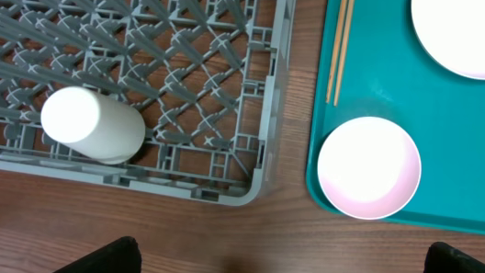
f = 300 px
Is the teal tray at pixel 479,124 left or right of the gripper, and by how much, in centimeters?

25.7 cm to the right

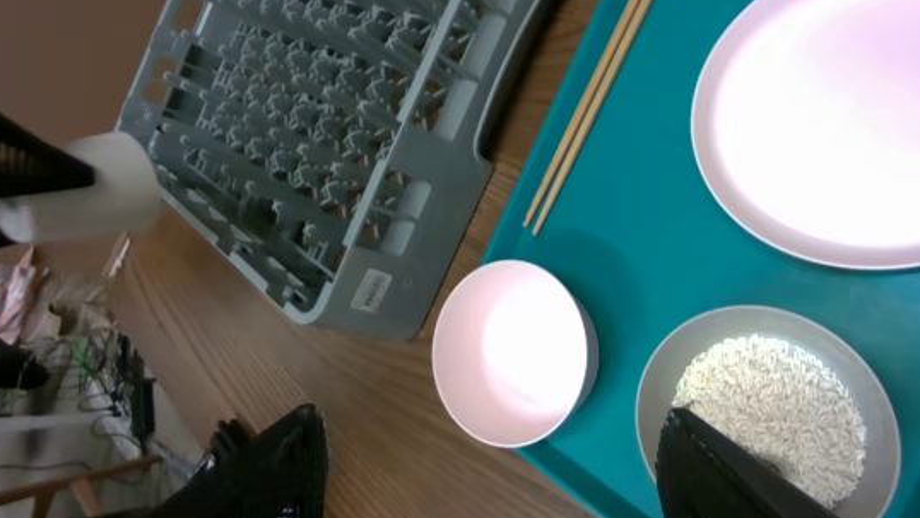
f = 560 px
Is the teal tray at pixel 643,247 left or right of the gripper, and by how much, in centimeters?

10.2 cm to the right

